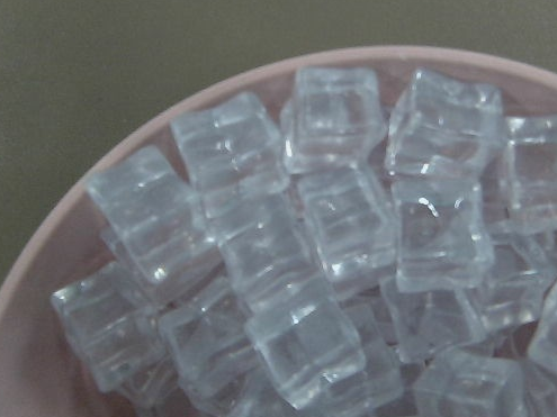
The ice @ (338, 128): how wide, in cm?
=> 2.7 cm
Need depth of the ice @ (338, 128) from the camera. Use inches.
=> 5.3 in
